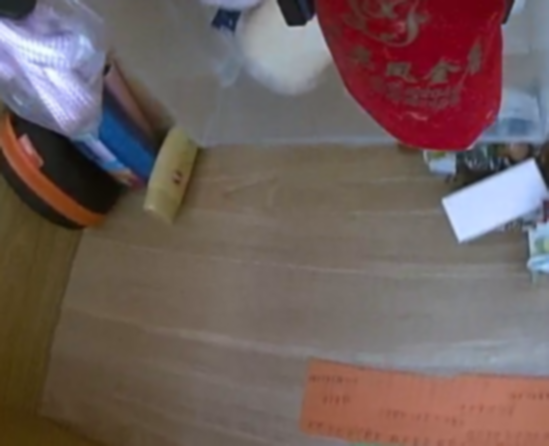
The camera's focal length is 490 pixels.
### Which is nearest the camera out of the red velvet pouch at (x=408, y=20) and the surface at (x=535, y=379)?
red velvet pouch at (x=408, y=20)

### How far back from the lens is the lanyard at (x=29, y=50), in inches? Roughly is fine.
6

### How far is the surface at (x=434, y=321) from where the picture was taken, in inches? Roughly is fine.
14

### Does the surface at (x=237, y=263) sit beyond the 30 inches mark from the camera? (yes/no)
no

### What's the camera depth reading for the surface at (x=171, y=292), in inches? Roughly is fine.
19

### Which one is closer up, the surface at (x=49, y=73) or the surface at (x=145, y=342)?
surface at (x=49, y=73)

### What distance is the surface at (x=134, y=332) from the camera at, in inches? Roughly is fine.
19

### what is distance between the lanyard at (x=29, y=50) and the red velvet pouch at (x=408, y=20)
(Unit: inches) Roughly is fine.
5

